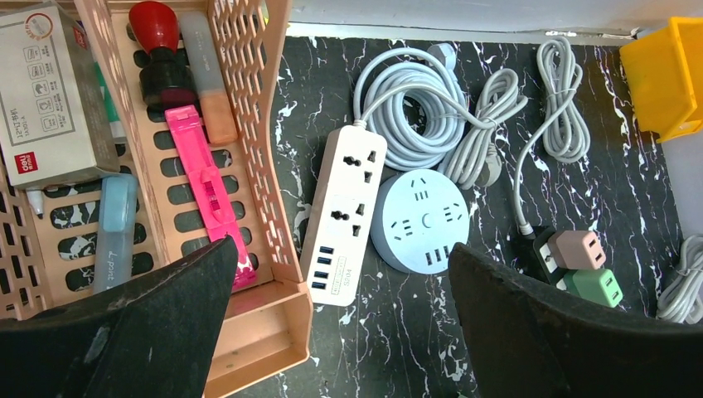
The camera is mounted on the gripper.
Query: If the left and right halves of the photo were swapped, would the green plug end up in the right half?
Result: No
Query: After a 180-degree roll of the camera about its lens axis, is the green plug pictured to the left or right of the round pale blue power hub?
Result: Left
